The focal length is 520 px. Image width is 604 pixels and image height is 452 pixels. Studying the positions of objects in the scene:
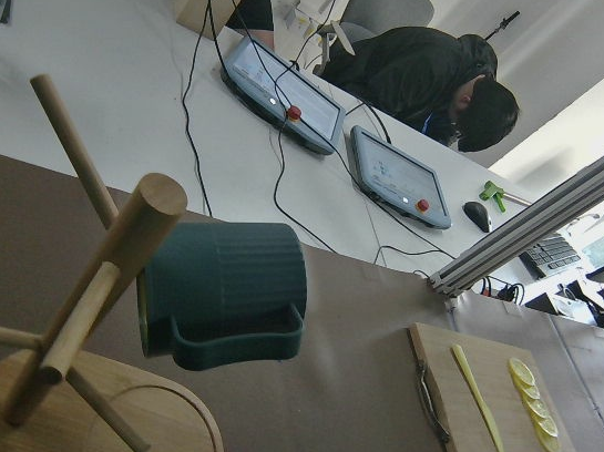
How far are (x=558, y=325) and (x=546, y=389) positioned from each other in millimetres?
289

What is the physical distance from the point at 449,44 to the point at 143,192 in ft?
5.897

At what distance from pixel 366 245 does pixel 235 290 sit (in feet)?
2.577

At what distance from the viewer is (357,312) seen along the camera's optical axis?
2.464 feet

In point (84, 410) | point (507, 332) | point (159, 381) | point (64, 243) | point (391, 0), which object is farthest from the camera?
point (391, 0)

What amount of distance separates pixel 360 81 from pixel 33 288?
1660mm

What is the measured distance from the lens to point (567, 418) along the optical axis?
94.7 cm

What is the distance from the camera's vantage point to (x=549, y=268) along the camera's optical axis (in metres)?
1.577

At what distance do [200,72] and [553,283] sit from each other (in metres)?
1.159

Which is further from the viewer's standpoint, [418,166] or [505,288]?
[418,166]

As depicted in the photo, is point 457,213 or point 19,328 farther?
point 457,213

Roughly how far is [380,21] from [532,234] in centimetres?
163.5

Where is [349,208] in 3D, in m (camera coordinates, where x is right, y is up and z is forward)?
(0.103, 0.037, 1.111)

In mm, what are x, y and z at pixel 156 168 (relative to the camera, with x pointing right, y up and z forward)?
(-229, 90, 827)

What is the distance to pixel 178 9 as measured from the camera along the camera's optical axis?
1103mm

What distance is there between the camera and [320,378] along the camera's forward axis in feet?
2.072

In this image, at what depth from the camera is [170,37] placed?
1063mm

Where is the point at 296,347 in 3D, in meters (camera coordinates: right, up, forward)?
(-0.003, -0.073, 0.306)

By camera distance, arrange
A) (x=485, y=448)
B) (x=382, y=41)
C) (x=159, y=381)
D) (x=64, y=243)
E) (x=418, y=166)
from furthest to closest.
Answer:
(x=382, y=41)
(x=418, y=166)
(x=485, y=448)
(x=64, y=243)
(x=159, y=381)

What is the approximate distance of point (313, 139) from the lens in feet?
3.679

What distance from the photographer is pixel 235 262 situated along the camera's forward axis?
0.995 ft

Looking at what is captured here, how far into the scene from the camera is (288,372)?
1.992 ft
